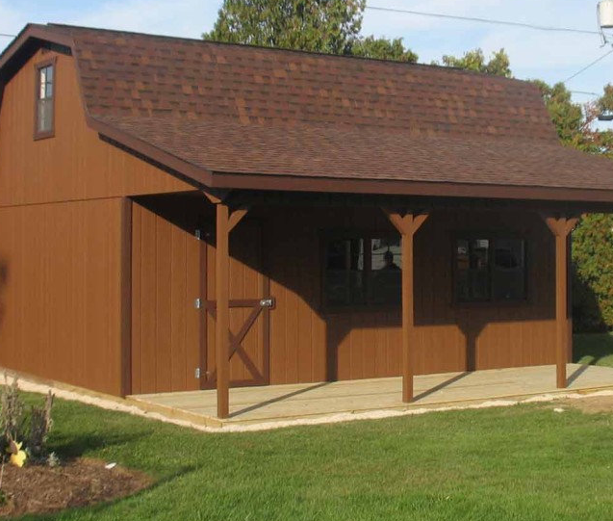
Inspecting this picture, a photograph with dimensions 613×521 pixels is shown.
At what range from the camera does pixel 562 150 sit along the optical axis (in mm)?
16639

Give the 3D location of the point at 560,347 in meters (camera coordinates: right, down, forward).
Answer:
(3.22, 1.10, 13.38)

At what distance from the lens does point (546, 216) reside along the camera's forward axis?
13506mm

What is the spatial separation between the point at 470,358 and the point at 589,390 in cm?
248

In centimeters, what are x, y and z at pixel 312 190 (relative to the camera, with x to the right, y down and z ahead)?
(6, -74, 1112)

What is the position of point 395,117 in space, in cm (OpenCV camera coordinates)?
(133, -213, 1574)

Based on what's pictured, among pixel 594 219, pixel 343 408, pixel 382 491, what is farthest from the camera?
pixel 594 219

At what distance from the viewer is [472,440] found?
9762mm

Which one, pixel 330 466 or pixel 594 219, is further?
pixel 594 219

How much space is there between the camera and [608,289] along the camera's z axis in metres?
23.4

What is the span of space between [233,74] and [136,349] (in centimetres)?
411

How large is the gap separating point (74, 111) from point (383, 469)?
7.49m

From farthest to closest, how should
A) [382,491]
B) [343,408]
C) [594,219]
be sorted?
1. [594,219]
2. [343,408]
3. [382,491]

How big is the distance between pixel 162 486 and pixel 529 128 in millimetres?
11296

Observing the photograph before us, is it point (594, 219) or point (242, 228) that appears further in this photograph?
point (594, 219)

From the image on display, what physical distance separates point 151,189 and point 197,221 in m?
1.34

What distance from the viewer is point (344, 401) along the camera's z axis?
1230 cm

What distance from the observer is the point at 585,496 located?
7552 mm

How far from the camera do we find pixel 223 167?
419 inches

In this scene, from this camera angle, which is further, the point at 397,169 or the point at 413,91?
the point at 413,91

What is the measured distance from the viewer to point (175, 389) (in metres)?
13.2

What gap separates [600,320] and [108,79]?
13967 mm

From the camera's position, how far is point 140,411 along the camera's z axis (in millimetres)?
11908
